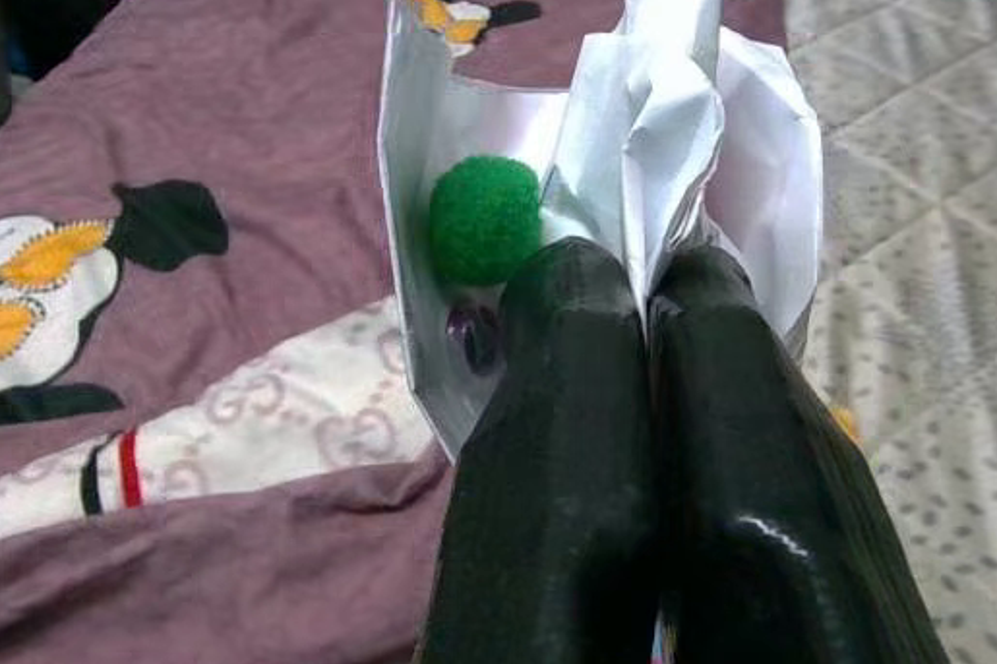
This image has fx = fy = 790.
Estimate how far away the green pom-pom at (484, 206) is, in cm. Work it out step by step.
True size ~ 1.7 cm
Endpoints: (484, 155), (484, 285)
Apparent size = 285 - 155 = 130 px
Depth = focal length * true size / apparent size = 790 * 1.7 / 130 = 10.3 cm
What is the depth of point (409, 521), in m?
0.36
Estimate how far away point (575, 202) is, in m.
0.11
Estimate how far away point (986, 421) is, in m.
0.42
